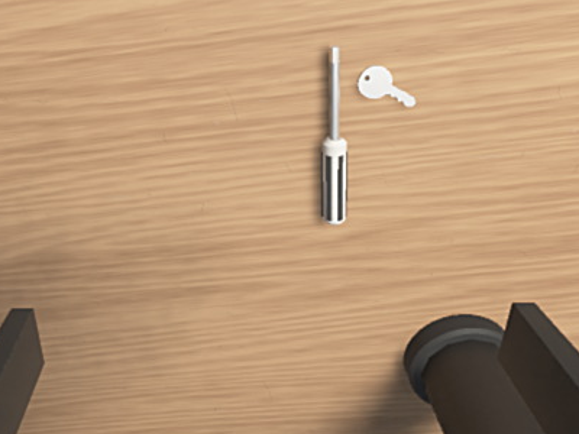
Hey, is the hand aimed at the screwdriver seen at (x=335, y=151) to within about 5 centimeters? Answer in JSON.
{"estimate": false}
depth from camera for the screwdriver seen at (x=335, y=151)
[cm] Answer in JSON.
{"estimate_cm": 36.3}
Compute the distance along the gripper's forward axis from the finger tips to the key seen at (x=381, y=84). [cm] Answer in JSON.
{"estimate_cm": 25.7}
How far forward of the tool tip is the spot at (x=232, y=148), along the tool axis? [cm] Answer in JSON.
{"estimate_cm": 26.2}
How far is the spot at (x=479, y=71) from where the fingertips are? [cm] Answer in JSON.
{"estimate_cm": 30.7}
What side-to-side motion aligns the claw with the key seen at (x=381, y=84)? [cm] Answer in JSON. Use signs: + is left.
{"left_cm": -9.9}
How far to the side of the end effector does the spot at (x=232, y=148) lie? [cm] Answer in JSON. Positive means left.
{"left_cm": 0.1}
